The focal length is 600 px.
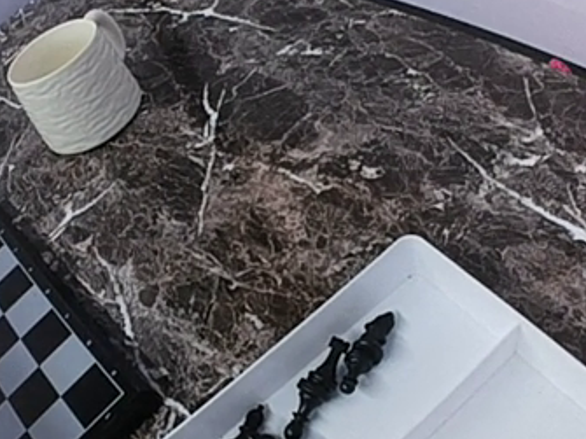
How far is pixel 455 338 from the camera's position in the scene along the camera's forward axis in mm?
316

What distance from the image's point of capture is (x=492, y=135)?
40.5cm

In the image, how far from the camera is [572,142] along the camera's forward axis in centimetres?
38.3

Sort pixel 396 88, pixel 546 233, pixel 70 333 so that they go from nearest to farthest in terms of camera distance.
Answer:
pixel 546 233
pixel 70 333
pixel 396 88

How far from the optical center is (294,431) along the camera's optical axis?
300 mm

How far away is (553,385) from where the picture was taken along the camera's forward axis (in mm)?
283

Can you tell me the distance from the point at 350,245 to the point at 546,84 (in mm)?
203

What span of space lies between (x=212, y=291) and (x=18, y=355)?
0.465 feet

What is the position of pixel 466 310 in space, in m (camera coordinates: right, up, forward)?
(0.096, -0.050, 0.321)

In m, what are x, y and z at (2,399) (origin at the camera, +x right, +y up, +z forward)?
(-0.191, -0.116, 0.349)

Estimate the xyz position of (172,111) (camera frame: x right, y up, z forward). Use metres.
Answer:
(-0.106, 0.096, 0.514)

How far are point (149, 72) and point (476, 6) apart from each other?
1.028 feet

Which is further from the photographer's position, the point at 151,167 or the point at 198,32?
the point at 198,32

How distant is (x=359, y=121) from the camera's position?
44.6cm

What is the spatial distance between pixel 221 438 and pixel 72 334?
128mm

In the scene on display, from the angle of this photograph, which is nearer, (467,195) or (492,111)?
(467,195)

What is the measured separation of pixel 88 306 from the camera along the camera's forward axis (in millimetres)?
401

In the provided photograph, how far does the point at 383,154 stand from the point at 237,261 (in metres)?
0.127

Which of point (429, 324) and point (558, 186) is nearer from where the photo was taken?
point (429, 324)

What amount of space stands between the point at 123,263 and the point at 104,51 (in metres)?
0.188

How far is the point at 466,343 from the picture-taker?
0.312 metres

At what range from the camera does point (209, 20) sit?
1.960ft

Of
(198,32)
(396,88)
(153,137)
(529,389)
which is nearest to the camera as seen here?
(529,389)
